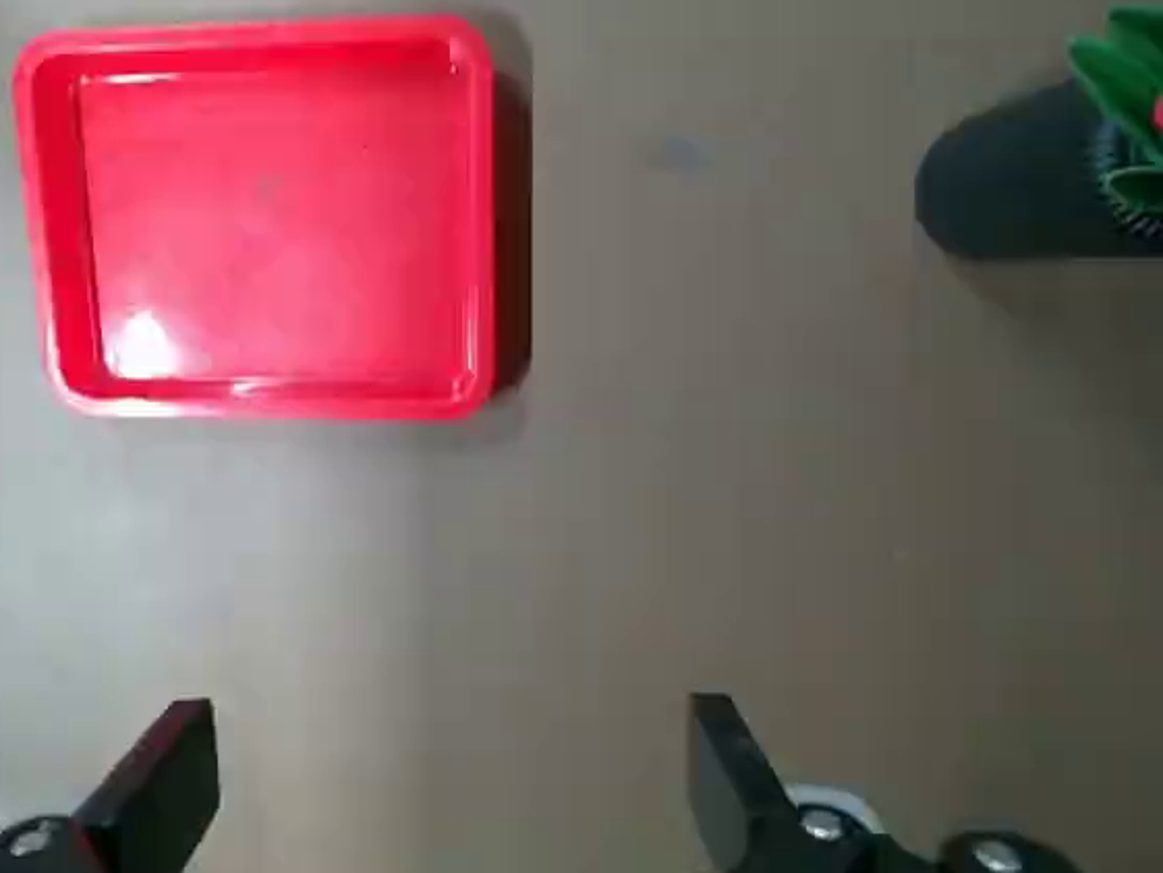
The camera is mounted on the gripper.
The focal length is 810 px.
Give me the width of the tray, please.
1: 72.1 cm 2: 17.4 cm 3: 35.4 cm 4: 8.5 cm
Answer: 3
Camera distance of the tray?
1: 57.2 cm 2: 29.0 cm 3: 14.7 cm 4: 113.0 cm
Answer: 1
